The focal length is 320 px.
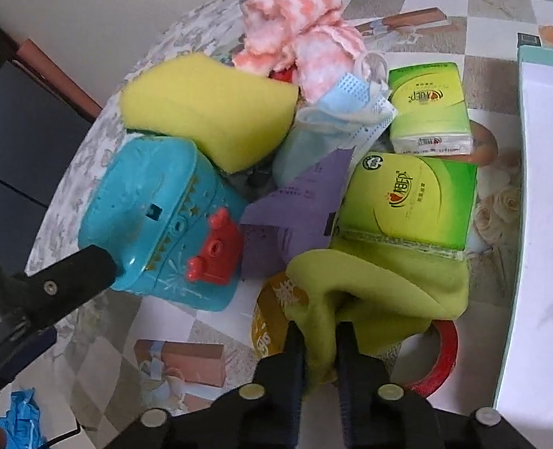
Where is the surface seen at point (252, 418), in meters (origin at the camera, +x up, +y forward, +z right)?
(-0.047, 0.067, -0.007)

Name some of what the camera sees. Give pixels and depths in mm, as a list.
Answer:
- tissue pack [409,203]: 137 mm
- green cloth [394,291]: 103 mm
- red tape roll [440,363]: 111 mm

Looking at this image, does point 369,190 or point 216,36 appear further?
point 216,36

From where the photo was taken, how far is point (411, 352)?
0.132 m

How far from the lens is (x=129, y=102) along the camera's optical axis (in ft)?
0.534

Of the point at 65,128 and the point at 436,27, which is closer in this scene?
the point at 436,27

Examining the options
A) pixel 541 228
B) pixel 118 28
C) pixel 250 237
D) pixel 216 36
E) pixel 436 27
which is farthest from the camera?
pixel 118 28

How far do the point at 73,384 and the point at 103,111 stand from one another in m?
0.498

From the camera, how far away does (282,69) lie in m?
0.193

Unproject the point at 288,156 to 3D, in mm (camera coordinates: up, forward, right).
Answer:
(37, 169, 6)

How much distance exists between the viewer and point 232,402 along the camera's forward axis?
0.070 m

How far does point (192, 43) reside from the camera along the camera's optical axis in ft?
1.474

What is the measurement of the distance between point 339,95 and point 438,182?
0.074 meters

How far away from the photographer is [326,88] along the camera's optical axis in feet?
0.615

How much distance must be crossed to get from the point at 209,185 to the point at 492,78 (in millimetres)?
200

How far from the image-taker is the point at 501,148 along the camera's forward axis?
0.148m

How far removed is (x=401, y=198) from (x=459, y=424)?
0.105 m

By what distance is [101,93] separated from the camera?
1.182 m
